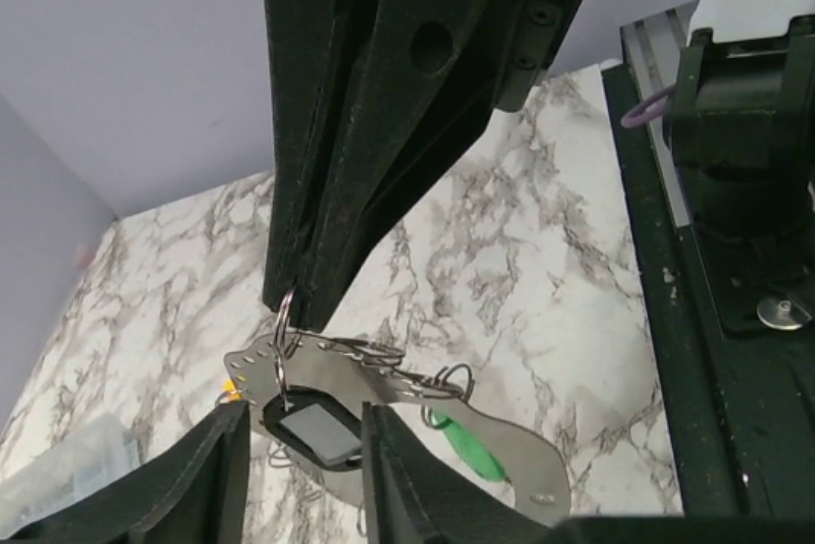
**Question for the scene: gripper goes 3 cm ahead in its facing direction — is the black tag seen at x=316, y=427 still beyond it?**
no

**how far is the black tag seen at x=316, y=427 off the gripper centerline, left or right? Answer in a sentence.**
That's 0.2 cm right.

